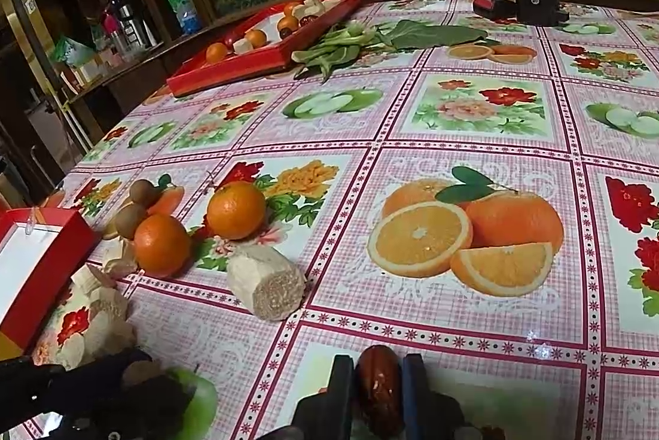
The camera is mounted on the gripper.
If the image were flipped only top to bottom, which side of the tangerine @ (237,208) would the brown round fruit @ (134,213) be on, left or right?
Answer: left
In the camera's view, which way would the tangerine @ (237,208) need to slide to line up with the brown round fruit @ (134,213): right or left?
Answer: left
